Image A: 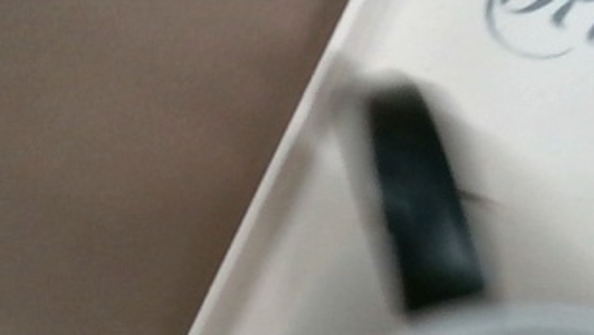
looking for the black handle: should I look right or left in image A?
right
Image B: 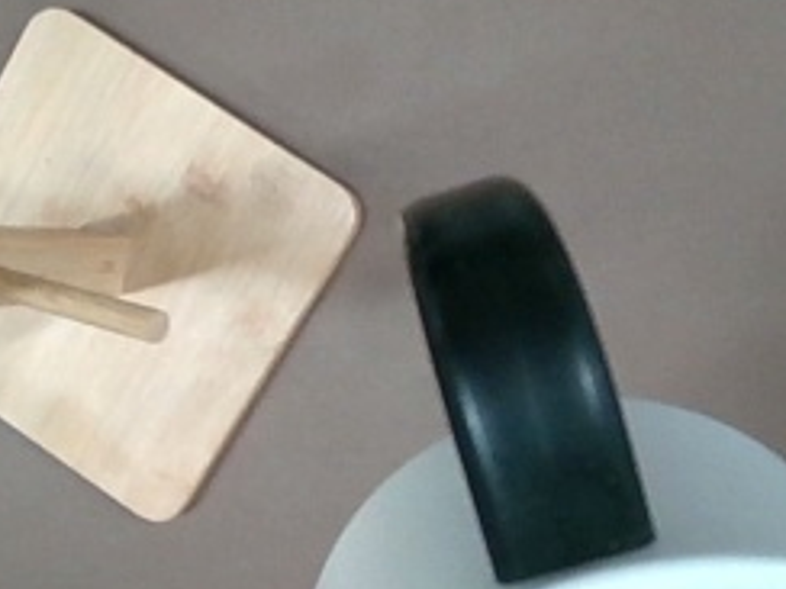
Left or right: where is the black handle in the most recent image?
right
